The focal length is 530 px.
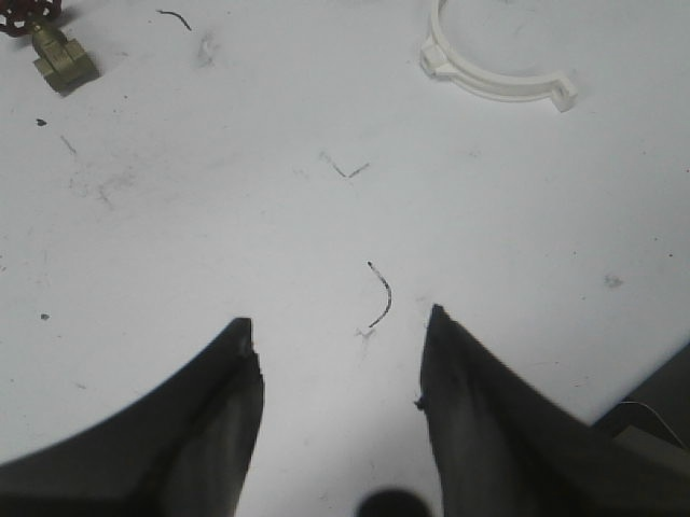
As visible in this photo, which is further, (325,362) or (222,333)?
(325,362)

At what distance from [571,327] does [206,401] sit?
0.283 m

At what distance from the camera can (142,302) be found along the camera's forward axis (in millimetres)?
334

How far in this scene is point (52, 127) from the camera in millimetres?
381

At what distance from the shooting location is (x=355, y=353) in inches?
12.49

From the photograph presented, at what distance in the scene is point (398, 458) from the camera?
29.6cm

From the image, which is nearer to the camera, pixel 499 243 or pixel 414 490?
pixel 414 490

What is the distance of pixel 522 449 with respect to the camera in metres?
0.073

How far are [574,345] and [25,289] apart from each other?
341 mm

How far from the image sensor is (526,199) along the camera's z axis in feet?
1.137

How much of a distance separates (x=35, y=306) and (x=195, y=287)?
3.99 inches

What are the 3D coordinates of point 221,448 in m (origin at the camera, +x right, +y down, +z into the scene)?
(-0.021, 0.035, 0.088)

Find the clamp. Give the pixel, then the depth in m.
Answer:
[491,75], 0.365 m

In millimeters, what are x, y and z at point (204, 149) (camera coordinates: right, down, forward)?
(-99, -60, 370)

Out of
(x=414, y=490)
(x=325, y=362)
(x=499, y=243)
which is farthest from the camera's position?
(x=499, y=243)

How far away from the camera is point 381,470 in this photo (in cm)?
29.4

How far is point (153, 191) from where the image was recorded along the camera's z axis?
1.184 ft

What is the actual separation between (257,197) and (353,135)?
8.0 cm
